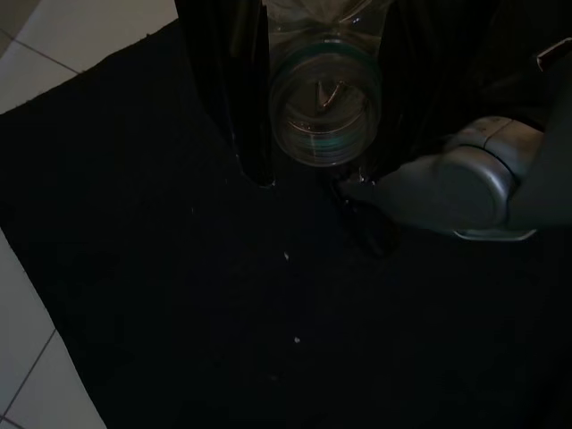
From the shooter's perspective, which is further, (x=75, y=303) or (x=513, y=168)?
(x=75, y=303)

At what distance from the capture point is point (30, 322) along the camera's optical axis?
1.956ft

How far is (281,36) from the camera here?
8.4 centimetres

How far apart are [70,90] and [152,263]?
0.357 m

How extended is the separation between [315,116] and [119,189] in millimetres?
621

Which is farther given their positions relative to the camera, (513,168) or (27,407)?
(27,407)

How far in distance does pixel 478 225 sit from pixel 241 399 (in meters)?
0.484

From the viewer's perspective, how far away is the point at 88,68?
25.88 inches

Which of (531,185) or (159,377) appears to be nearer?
(531,185)

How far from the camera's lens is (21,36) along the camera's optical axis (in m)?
0.673

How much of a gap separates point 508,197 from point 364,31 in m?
0.241

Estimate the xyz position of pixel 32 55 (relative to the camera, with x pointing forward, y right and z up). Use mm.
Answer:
(662, -469, 297)

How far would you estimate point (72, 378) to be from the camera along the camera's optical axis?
0.585 metres

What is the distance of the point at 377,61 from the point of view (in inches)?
3.18

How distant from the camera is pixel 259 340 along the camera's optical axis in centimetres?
61.9

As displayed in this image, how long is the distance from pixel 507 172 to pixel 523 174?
1.0 centimetres

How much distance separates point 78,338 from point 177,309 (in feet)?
0.552

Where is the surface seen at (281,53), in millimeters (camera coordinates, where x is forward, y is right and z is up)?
(84, -2, 38)

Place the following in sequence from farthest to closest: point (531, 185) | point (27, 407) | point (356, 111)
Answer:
point (27, 407) → point (531, 185) → point (356, 111)

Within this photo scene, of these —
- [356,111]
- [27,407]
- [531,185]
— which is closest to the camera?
[356,111]

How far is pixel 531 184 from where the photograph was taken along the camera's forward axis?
24.8 cm

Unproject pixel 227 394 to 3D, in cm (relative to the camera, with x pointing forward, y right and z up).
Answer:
(60.5, -10.4, -29.4)

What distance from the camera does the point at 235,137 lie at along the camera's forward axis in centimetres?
8.3
